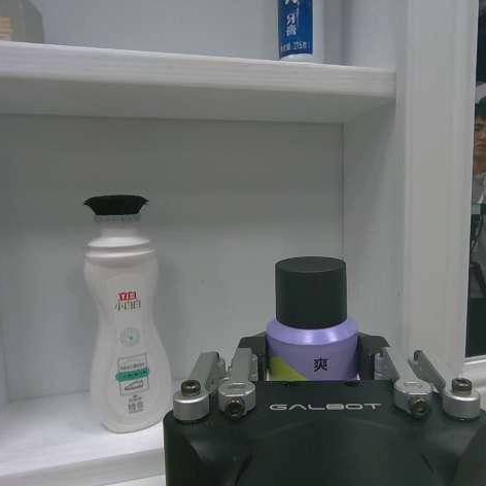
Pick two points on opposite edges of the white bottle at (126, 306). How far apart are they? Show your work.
True span ~ 14.4 cm
Endpoints: (120, 194), (134, 432)
Span in the image = sqrt((134 - 120)**2 + (432 - 194)**2) = 238 px
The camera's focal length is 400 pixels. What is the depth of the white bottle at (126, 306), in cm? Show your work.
Distance from the camera = focal length * true span / span in the image = 400 * 14.4 / 238 = 24.2 cm
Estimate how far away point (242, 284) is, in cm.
32.8
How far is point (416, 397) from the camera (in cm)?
12.3
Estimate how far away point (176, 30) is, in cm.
27.8
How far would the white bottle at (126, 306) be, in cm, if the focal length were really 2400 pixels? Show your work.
Distance from the camera = focal length * true span / span in the image = 2400 * 14.4 / 238 = 145.2 cm
